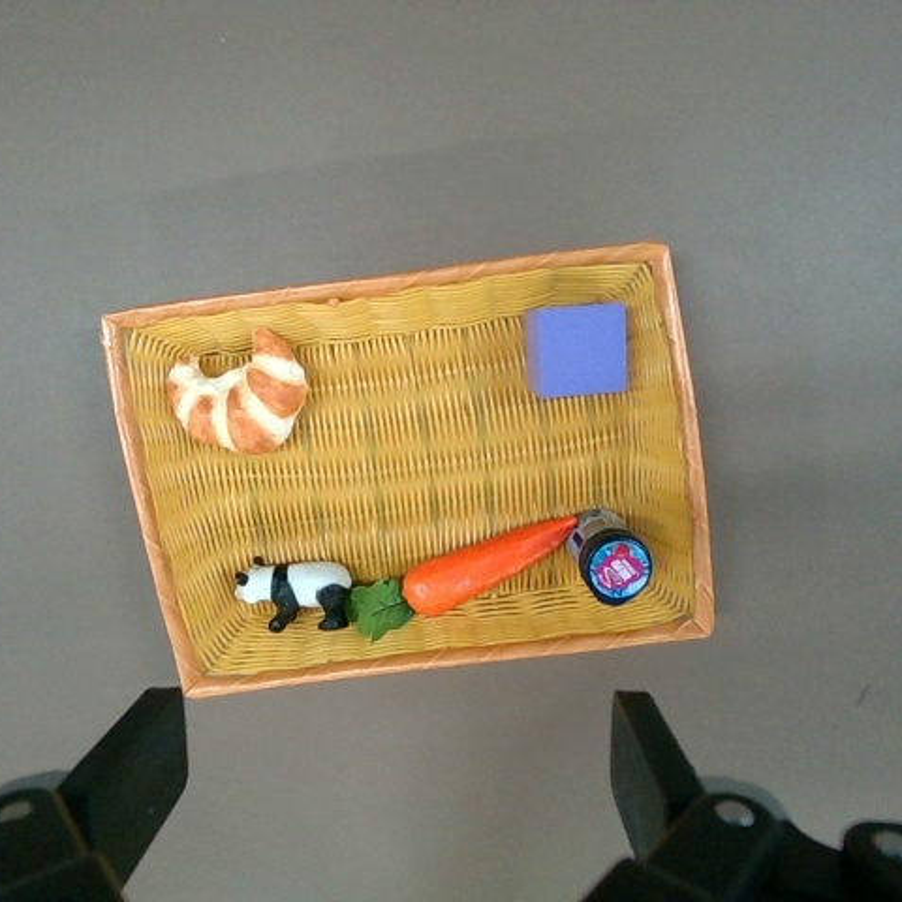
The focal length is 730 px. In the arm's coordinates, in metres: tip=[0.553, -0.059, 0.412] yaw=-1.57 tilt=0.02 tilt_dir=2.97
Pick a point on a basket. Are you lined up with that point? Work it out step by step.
Basket: pixel (423, 450)
Where the gripper would land: (433, 483)
Gap right in the image ≈ -0.007 m
Gap up in the image ≈ 0.026 m
Image right, in the arm's axes = (cos(yaw), sin(yaw)) = (cos(-1.57), sin(-1.57)) = (0.001, -1.000)
Image up, in the arm's axes = (-sin(yaw), cos(yaw)) = (1.000, 0.001)
Move = gap right × image right + gap up × image up = -0.007 × (0.001, -1.000) + 0.026 × (1.000, 0.001) = (0.026, 0.007) m
New position = tip + move = (0.553, -0.059) + (0.026, 0.007) = (0.579, -0.052) m
Distance to move = √(0.026² + 0.007²) = 0.027 m
Lined up (within 0.02 m)? 0.027 ≥ 0.02, so no
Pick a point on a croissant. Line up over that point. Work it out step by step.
Croissant: pixel (243, 412)
Where the gripper would land: (433, 483)
Gap right in the image ≈ -0.133 m
Gap up in the image ≈ 0.060 m
Image right, in the arm's axes = (cos(yaw), sin(yaw)) = (cos(-1.57), sin(-1.57)) = (0.001, -1.000)
Image up, in the arm's axes = (-sin(yaw), cos(yaw)) = (1.000, 0.001)
Move = gap right × image right + gap up × image up = -0.133 × (0.001, -1.000) + 0.060 × (1.000, 0.001) = (0.060, 0.133) m
New position = tip + move = (0.553, -0.059) + (0.060, 0.133) = (0.613, 0.074) m
Distance to move = √(0.060² + 0.133²) = 0.146 m
Lined up before the move (within 0.02 m)? 0.146 ≥ 0.02, so no
